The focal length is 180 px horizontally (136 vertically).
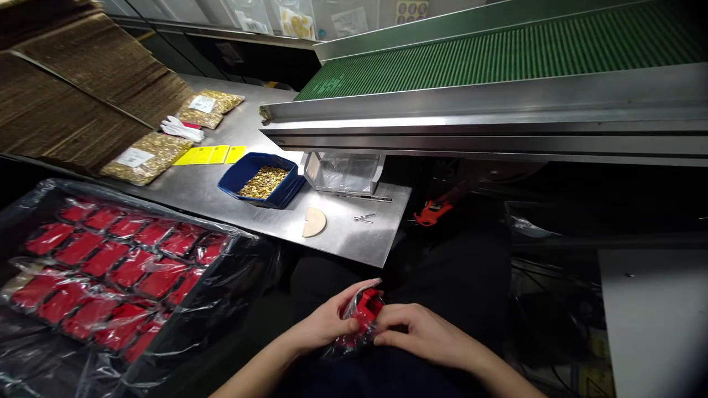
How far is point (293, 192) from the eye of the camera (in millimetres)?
476

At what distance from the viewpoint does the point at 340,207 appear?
47.5cm

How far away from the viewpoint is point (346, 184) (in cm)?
48.3

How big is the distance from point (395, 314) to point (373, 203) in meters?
0.30

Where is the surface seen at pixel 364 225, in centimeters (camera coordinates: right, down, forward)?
(0.9, 8.9, 45.0)

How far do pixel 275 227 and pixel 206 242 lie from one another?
153 mm

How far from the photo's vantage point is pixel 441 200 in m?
0.54

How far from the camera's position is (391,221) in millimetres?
453

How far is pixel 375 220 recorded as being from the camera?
0.46m

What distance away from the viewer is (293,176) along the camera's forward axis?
0.45 metres

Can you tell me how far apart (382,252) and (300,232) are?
0.714 feet

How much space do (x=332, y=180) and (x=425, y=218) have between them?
0.30 meters

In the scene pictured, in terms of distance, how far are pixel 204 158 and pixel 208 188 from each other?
15.7 cm

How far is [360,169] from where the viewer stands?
0.51 metres

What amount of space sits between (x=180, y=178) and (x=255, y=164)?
270 mm

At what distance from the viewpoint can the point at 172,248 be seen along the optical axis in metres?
0.41

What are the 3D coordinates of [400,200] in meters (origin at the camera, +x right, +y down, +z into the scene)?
(0.105, 0.006, 0.474)

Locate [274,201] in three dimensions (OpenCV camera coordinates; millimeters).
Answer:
(-207, 8, 423)
